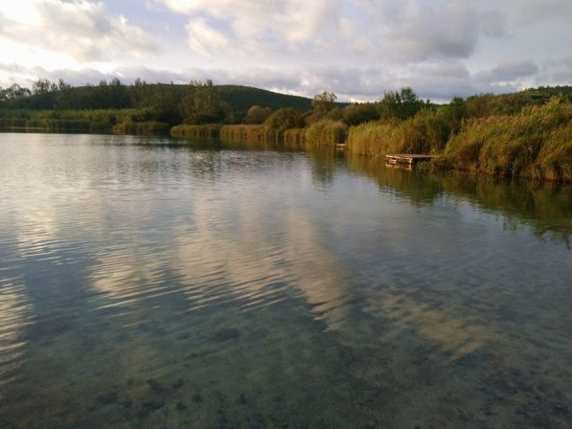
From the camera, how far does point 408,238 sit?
809cm

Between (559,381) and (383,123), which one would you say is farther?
(383,123)

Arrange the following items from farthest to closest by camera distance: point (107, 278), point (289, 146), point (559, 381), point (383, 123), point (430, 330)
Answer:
point (289, 146) → point (383, 123) → point (107, 278) → point (430, 330) → point (559, 381)

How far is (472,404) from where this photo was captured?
10.6 feet

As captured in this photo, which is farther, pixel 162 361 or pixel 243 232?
pixel 243 232

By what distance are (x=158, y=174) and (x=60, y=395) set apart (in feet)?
48.6

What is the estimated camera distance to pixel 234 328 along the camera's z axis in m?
4.44

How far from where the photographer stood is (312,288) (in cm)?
555

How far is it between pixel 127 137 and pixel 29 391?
184 ft

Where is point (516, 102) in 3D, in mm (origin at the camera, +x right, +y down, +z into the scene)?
(22614, -10937, 41182)

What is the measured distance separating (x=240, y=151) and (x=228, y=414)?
30.8m

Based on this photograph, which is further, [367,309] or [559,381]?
[367,309]

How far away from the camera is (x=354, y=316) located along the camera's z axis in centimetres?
474

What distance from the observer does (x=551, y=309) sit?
491cm

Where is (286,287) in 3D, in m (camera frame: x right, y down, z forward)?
(0.02, 0.94, 5.56)

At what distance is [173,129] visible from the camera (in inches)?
2670

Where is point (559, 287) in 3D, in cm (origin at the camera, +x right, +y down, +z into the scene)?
(367, 98, 561)

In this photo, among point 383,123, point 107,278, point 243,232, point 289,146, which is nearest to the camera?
point 107,278

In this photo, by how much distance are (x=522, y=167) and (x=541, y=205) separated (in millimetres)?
6637

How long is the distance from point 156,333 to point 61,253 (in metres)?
3.42

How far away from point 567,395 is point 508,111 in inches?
1298

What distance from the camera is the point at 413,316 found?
4727 mm

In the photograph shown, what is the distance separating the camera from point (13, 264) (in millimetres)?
6387
